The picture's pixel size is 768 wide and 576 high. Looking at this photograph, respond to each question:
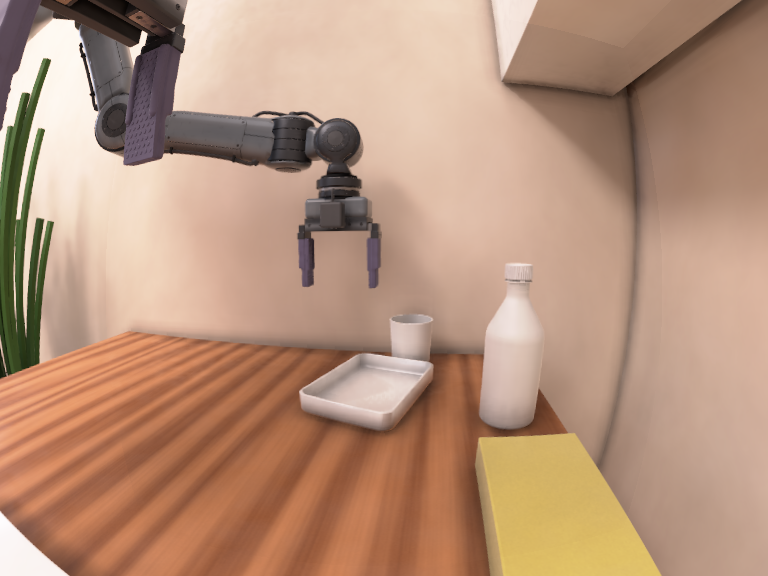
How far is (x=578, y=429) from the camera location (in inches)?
25.39

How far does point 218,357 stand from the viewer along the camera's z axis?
61.5cm

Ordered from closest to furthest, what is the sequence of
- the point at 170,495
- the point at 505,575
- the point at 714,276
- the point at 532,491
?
the point at 505,575 → the point at 532,491 → the point at 170,495 → the point at 714,276

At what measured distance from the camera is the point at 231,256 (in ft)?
2.255

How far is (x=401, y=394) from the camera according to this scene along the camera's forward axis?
47.5cm

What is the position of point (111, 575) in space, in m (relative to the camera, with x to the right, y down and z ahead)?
(-0.192, 0.202, 0.136)

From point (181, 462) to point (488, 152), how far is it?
656mm

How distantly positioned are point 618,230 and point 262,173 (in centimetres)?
71.1

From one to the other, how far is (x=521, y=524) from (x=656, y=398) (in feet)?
1.605

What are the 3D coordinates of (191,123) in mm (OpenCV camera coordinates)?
(-289, -247, 439)

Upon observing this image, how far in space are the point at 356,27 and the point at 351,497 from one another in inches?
30.62

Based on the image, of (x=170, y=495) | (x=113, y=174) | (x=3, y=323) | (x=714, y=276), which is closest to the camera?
(x=170, y=495)

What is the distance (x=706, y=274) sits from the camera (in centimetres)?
36.8

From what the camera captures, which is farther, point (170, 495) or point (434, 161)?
point (434, 161)

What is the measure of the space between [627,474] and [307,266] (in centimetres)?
72.7

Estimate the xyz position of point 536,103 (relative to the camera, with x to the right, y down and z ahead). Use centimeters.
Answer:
(28.8, -34.9, 56.5)

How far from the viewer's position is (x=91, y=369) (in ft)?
1.607

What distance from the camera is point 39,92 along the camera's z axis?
42.5cm

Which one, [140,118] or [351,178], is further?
[351,178]

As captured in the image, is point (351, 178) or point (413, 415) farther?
point (351, 178)

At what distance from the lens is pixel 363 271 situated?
2.151ft

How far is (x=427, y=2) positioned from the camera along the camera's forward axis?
557 mm

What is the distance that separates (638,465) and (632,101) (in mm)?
711
